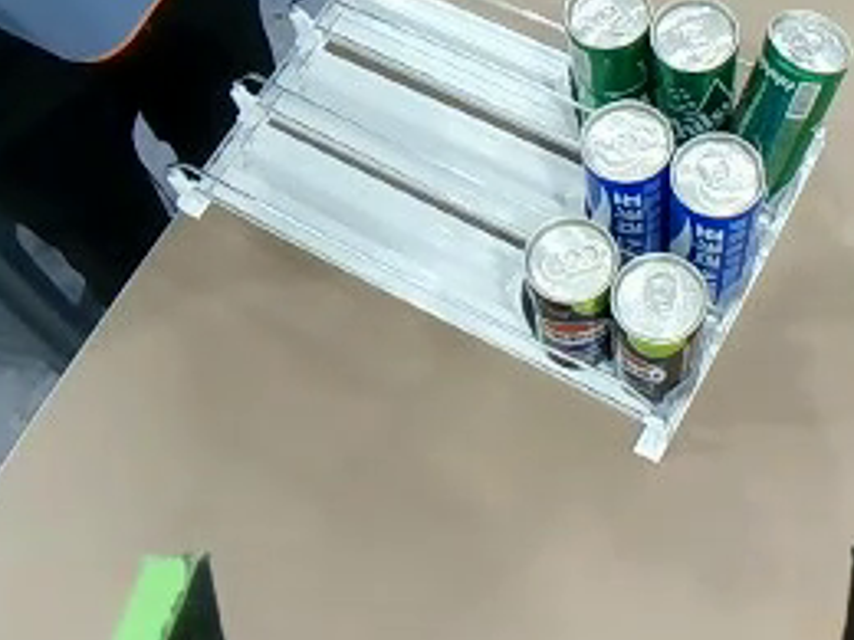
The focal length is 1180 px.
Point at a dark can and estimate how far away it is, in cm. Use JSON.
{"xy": [658, 293], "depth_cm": 62.2}
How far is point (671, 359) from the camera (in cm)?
63.6
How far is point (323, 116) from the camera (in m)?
0.833
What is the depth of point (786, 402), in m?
0.718
